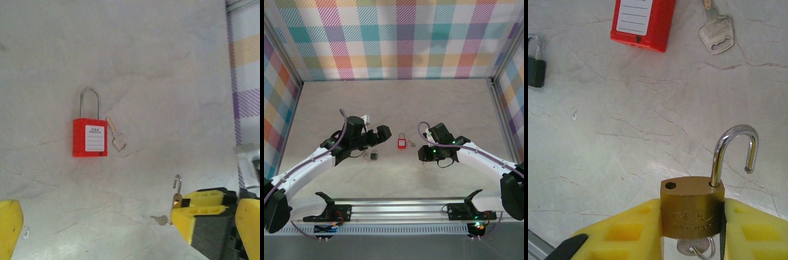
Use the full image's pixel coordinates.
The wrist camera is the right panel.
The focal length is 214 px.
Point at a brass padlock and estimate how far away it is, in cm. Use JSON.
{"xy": [692, 201], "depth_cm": 7.7}
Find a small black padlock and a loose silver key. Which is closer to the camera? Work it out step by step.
Small black padlock: at (530, 67), depth ~ 21.2 cm
Loose silver key: at (716, 33), depth ~ 14.4 cm
Depths: 14.4 < 21.2
Closer to the camera: loose silver key
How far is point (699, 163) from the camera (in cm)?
16.0
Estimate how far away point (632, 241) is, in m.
0.060
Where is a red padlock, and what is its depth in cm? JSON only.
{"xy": [643, 21], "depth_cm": 14.4}
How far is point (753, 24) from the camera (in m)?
0.135
